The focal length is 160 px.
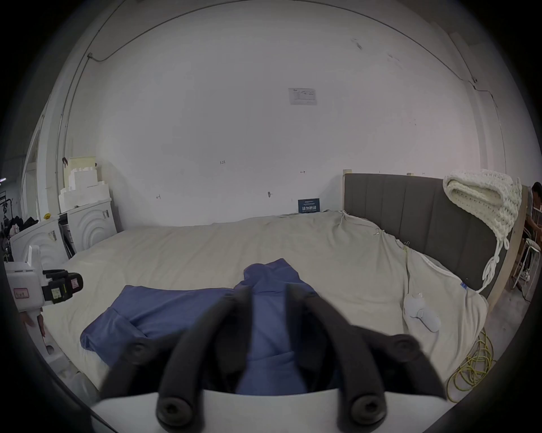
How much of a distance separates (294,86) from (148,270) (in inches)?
60.87

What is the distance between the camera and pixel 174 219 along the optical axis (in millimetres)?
1246

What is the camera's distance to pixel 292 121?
43.19 inches

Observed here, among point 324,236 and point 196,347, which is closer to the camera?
point 196,347

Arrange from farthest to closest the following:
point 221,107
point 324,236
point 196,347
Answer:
point 221,107
point 324,236
point 196,347

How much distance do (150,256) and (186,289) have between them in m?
0.39

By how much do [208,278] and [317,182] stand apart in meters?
1.05

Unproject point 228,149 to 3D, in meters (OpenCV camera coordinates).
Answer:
(-0.328, -0.516, 1.133)

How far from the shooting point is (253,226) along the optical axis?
3.356ft

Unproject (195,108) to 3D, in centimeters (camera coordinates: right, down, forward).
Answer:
(-62.0, -89.1, 102.5)

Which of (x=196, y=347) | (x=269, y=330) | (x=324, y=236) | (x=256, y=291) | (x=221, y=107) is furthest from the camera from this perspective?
(x=221, y=107)

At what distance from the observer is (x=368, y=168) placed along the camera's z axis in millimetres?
1196

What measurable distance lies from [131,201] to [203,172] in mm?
862

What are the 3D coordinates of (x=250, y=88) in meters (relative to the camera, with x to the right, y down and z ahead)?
(-0.164, -1.029, 1.009)

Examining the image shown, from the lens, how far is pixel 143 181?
3.770 ft

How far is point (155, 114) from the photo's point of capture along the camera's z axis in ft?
3.28

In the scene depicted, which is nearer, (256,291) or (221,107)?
(256,291)

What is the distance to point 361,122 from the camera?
1.09 m

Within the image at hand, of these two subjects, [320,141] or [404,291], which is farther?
[320,141]

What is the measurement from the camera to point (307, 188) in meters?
1.23

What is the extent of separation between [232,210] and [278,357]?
1123 millimetres

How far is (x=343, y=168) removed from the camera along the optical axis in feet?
3.92

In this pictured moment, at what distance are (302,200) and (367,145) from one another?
0.78 metres
